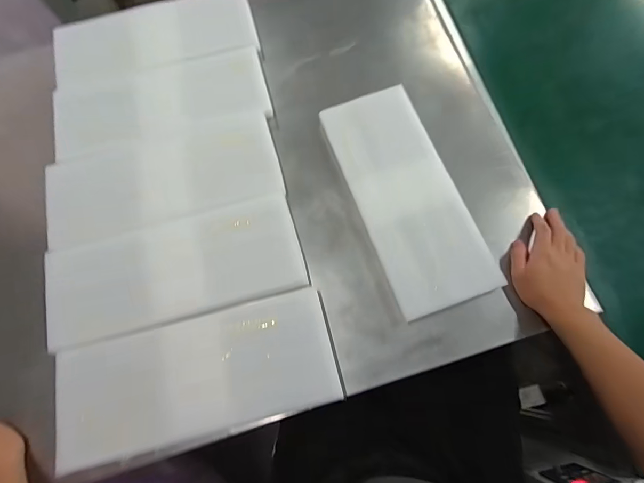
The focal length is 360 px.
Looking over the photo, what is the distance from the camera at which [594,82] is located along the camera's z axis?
71.6 centimetres

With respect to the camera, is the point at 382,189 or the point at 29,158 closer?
the point at 382,189

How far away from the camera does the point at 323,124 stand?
64.2 centimetres

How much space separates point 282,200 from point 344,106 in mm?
206

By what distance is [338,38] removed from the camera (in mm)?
739

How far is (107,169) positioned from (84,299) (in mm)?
209

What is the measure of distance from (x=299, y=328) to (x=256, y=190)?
0.779ft

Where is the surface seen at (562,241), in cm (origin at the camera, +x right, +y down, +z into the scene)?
(35.8, 0.1, 54.2)

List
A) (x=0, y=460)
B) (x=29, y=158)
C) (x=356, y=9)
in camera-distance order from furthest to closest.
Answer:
(x=356, y=9), (x=29, y=158), (x=0, y=460)

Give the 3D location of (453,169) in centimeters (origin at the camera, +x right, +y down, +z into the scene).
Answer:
(23.7, -13.0, 65.5)

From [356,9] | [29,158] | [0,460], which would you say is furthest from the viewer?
[356,9]

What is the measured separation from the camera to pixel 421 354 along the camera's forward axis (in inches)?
20.59

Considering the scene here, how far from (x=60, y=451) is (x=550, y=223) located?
76.7cm

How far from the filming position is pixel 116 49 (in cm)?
65.2

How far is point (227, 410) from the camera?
0.504 meters

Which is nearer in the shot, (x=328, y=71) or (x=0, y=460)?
(x=0, y=460)

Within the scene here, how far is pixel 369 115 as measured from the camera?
0.631m

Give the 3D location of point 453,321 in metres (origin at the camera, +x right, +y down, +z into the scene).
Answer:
(0.193, 0.117, 0.532)

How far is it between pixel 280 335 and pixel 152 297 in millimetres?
206

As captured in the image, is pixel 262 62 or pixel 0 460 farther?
pixel 262 62

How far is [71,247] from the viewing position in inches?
21.47

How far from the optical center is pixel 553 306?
0.491 m

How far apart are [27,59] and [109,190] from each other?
82.0cm
